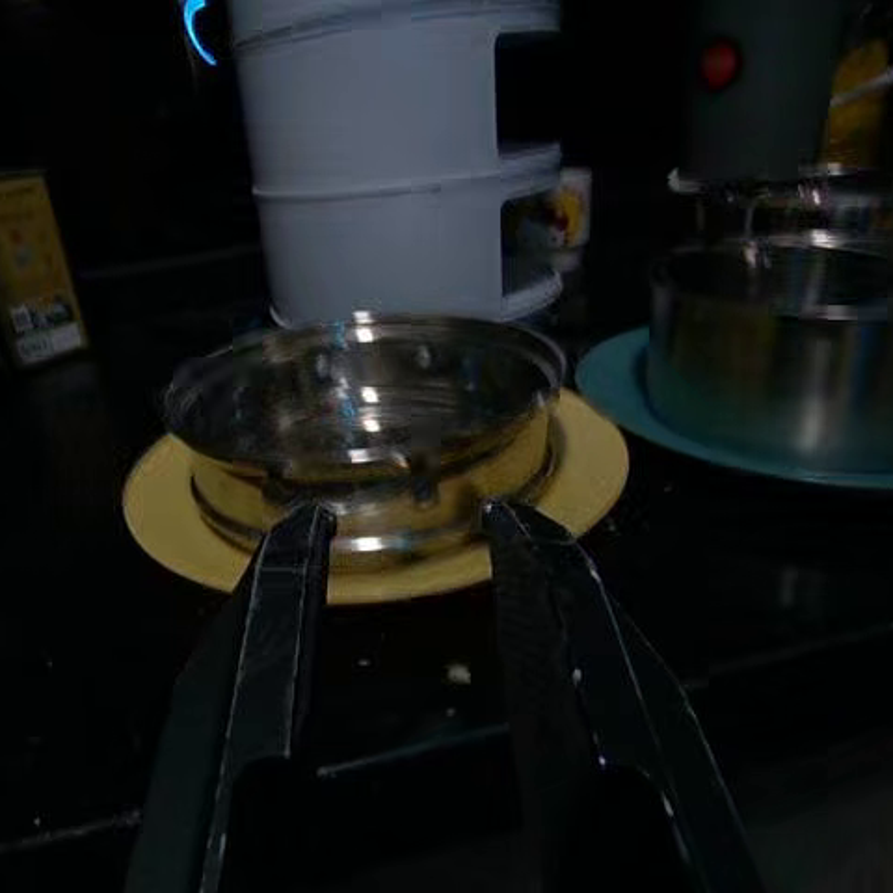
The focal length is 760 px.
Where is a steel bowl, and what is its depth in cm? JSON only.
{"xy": [391, 419], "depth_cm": 36.6}
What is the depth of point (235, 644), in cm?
7.7
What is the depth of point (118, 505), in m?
0.356
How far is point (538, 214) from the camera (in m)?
0.673
